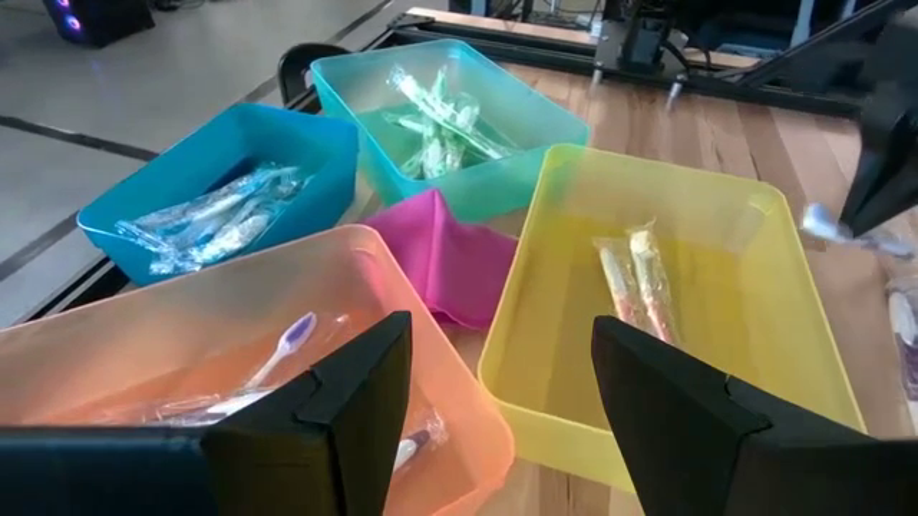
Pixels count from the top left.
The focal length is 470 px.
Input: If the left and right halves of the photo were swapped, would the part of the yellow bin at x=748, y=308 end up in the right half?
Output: no
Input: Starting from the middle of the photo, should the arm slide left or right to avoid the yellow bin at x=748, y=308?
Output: left
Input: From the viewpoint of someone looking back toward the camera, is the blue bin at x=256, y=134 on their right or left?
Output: right
